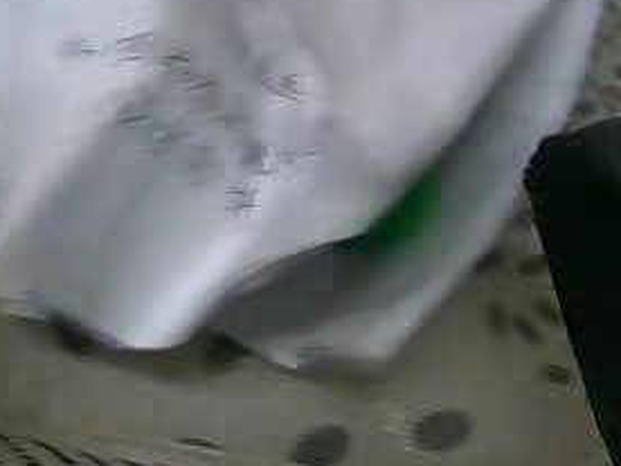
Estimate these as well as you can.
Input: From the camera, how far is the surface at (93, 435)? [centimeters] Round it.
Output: 12
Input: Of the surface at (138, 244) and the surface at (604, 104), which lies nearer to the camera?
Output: surface at (138, 244)
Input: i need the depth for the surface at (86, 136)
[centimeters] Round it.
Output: 10
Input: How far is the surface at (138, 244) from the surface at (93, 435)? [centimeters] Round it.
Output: 3
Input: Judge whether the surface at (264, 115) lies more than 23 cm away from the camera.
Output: No
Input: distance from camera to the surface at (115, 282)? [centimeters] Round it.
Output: 10
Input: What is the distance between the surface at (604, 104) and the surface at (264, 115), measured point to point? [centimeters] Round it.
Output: 8
